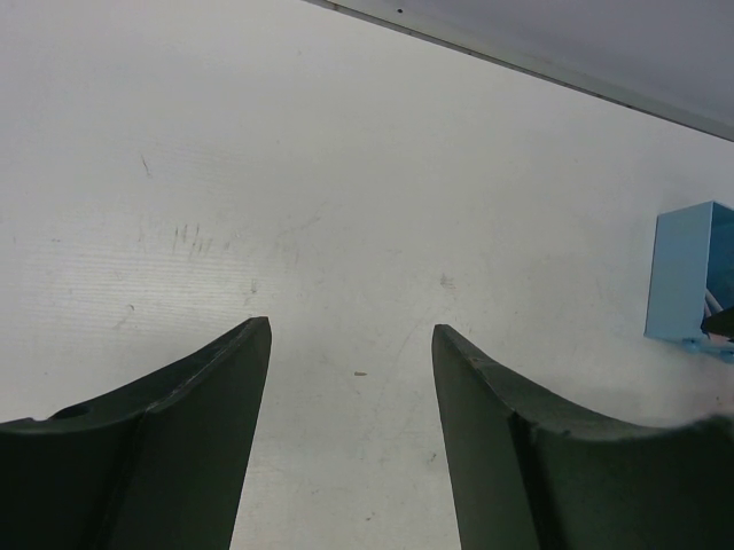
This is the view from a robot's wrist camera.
When you look at this picture and think about how far things are from the camera, which would you say is nearer, the surface at (639, 222) or the surface at (87, 179)? the surface at (87, 179)
How far is the surface at (25, 50) from where the picture was taken? Use centimeters. about 34.3 cm
How far from the camera would you say the surface at (103, 83) is? Use centimeters. about 36.1 cm
depth from camera for the surface at (466, 171)
Use centimeters. about 48.6 cm
what's the real distance the surface at (522, 41) to the surface at (87, 179)
Use centimeters. about 49.3 cm
